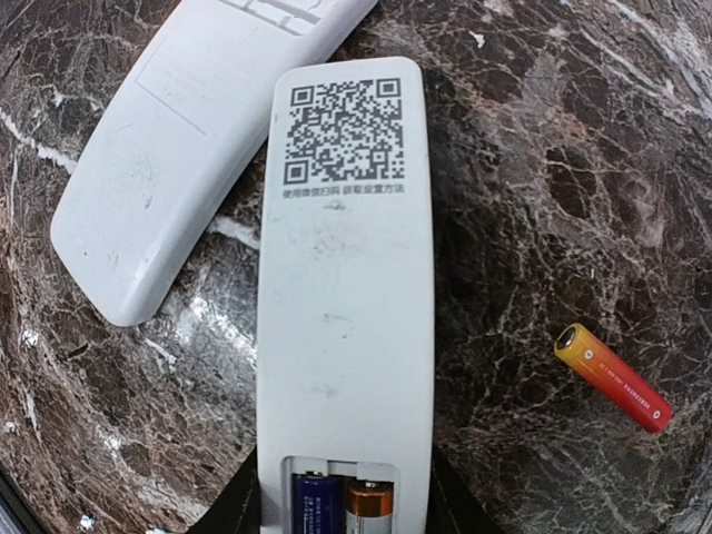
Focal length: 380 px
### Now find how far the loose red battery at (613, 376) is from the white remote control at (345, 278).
About 7.2 cm, straight-line.

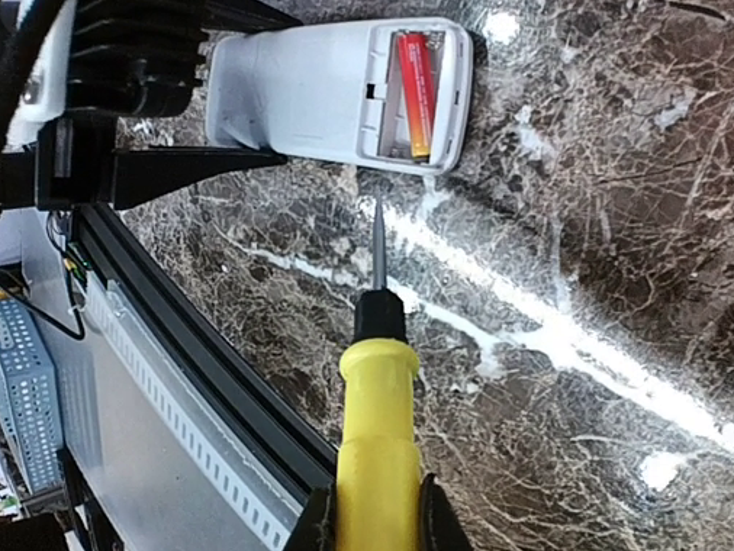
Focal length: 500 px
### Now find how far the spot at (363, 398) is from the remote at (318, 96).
About 12.1 cm, straight-line.

